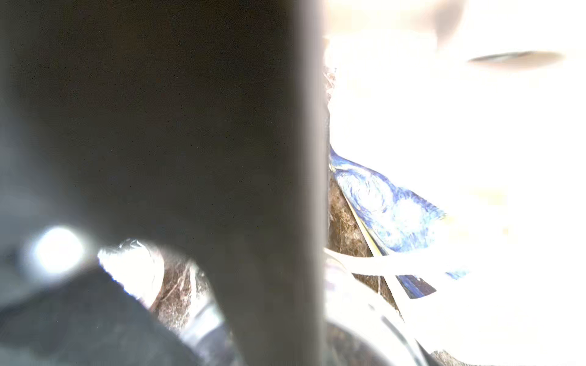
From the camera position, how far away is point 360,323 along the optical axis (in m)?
0.082

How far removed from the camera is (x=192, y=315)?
187mm

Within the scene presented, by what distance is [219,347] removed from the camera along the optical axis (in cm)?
6.8

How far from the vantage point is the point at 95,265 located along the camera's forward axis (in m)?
0.038

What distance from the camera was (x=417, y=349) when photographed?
0.160 metres

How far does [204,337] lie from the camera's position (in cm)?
6.9

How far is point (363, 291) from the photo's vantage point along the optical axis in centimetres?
11.9

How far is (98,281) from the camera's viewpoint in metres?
0.035
